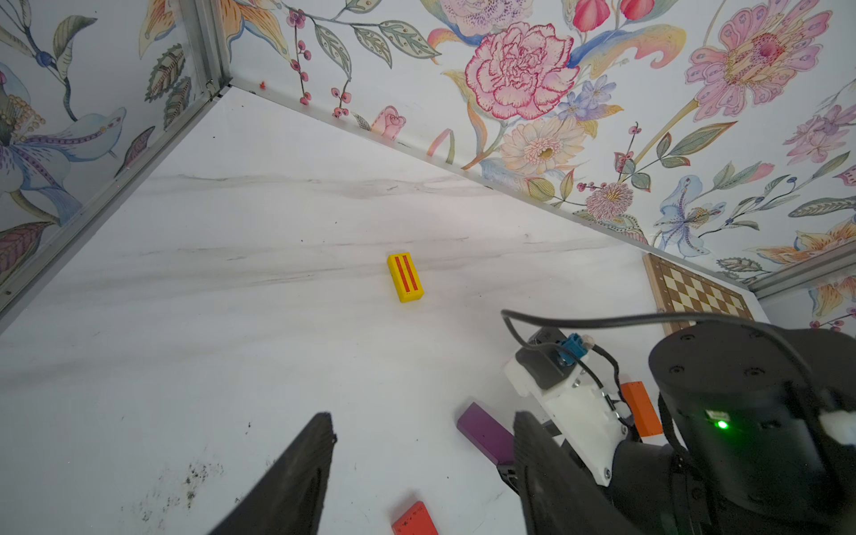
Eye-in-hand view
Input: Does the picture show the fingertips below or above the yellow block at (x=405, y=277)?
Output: Below
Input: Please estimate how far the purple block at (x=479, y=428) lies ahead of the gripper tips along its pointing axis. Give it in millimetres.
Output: 141 millimetres
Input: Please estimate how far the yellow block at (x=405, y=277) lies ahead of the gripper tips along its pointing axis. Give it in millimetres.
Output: 257 millimetres
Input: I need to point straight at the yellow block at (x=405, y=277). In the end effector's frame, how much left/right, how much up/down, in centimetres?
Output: 2.2 centimetres to the left, 9.5 centimetres down
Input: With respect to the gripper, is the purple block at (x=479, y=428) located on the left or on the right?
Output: Right
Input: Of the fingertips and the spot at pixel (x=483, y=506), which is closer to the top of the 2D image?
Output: The fingertips
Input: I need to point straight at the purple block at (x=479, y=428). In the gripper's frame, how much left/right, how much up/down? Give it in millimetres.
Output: 58 millimetres to the right, 197 millimetres down
